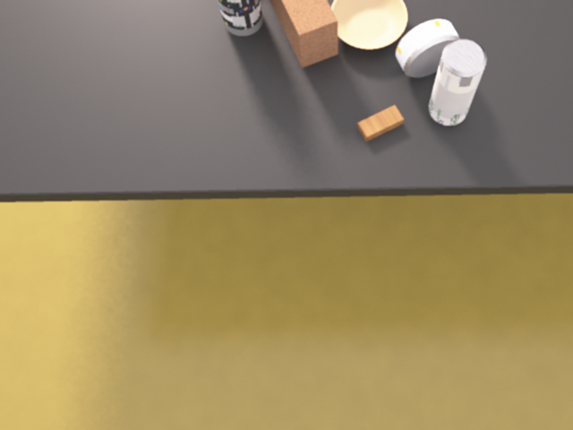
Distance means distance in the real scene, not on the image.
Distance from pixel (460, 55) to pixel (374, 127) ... 16 cm
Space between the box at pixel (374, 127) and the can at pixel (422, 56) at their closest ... 4 cm
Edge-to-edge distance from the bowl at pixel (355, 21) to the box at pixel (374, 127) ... 9 cm
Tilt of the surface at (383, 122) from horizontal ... 1°
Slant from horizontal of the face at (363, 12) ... 1°
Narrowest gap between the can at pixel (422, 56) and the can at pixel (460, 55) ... 3 cm
